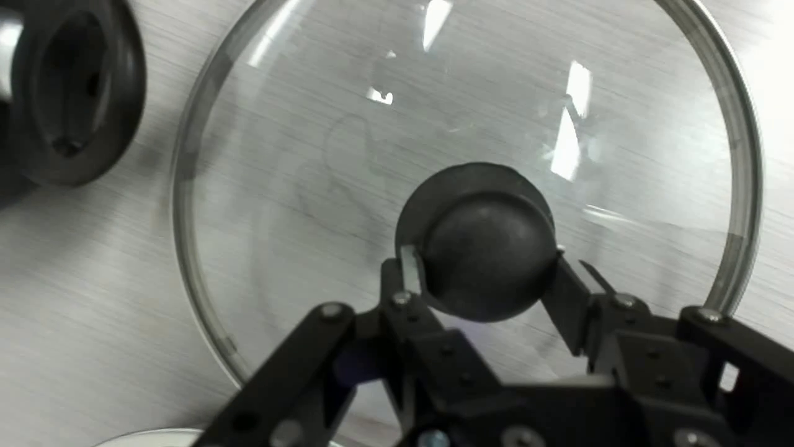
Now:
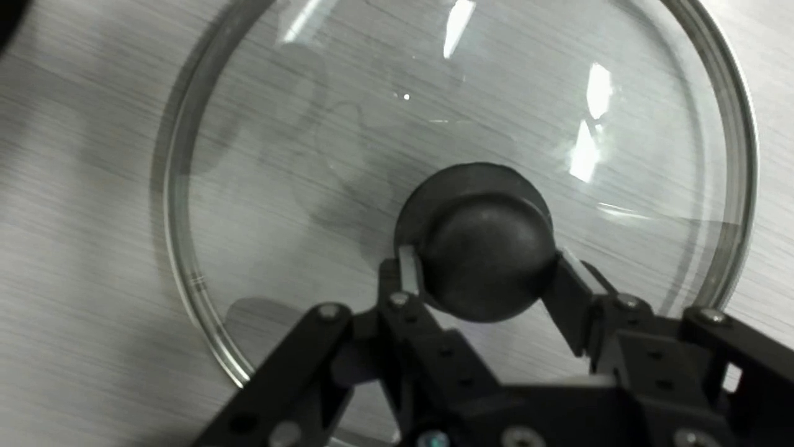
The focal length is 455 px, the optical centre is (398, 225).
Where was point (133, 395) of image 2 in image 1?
[193, 378]
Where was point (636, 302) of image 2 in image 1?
on the gripper
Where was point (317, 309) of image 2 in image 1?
on the gripper
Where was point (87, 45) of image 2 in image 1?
[171, 128]
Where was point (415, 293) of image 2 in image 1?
on the gripper
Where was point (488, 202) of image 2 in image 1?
moved
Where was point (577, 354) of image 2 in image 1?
on the gripper
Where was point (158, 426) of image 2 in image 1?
[210, 402]
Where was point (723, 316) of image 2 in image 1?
on the gripper
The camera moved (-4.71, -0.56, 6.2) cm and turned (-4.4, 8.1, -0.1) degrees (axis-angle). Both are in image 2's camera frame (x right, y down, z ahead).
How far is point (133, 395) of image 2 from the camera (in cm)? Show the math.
Match in image 1: (193, 378)
Lens distortion: small
Corrected for the turn = (193, 378) rotated by (4.4, -8.1, 0.1) degrees = (116, 350)
Parallax in y = 350 − 395 = -45 px
Pixels from centre = 350 − 225 = 125 px
Depth = (focal length × move down − pixels from centre × move ahead) / parallax = (455 × (-0.56) − 125 × 6.2) / (-45) = (-254.8 − 775) / (-45) = -1029.8 / (-45) = 22.9 cm
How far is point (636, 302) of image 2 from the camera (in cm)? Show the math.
Match in image 1: it moves with the camera, so can't triangulate
Depth ≈ 12.6 cm
